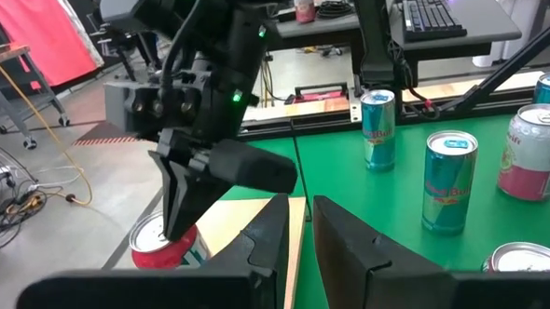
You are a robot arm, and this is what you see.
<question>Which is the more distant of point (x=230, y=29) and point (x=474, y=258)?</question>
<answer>point (x=474, y=258)</answer>
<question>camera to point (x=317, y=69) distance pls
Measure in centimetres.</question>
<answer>326.8</answer>
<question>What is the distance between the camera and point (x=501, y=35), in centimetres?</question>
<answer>78.9</answer>
